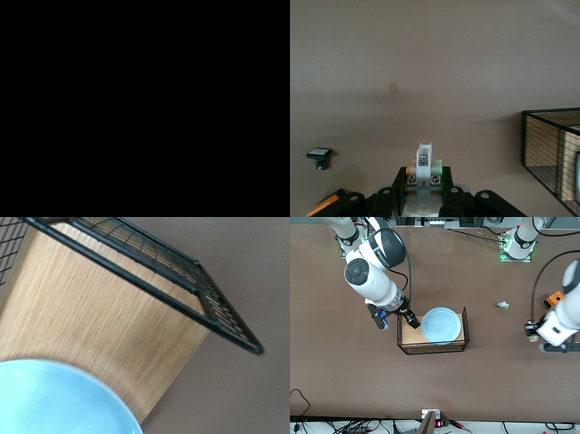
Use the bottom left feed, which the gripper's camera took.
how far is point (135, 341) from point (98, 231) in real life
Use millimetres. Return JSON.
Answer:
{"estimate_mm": 94}
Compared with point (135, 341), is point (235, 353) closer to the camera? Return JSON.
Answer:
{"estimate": false}
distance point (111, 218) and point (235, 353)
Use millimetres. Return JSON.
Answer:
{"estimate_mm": 227}
